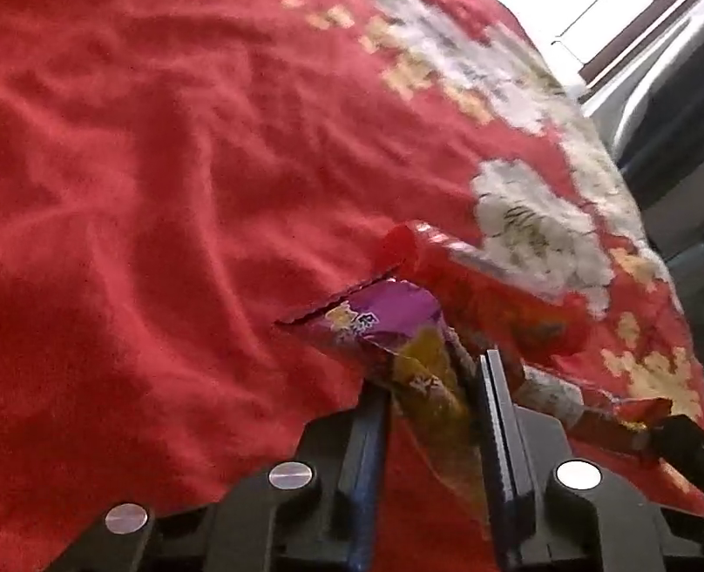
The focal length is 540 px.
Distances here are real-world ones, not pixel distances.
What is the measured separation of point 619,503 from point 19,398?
0.119 meters

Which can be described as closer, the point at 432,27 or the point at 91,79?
the point at 91,79

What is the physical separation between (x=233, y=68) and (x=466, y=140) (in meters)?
0.145

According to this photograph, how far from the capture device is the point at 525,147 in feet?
1.085

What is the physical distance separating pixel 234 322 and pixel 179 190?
1.81 inches

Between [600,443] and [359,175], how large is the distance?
142 mm

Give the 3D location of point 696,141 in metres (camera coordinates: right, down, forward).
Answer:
(1.253, -0.523, 1.624)

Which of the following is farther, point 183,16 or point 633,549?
point 183,16

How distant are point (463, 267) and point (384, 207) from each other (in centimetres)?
5.4

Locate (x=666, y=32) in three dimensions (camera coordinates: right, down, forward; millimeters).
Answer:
(1137, -935, 1571)

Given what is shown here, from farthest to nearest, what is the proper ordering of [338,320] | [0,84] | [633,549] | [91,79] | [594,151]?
1. [594,151]
2. [91,79]
3. [0,84]
4. [338,320]
5. [633,549]

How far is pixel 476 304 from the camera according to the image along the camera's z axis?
183 millimetres

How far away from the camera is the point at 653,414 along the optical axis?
0.591 ft

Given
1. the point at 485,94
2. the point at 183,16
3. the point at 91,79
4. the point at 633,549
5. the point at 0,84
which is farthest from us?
the point at 485,94

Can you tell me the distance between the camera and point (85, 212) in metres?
0.135

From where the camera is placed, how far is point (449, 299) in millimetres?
179

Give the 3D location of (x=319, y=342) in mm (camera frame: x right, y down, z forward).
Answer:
(-7, 12, 112)

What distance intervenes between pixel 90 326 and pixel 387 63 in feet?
0.764

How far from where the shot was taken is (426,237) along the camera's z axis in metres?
0.179

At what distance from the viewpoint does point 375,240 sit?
0.205 metres

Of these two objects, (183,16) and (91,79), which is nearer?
(91,79)

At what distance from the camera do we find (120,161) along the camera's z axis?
15.2 cm

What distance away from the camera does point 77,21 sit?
6.68 inches
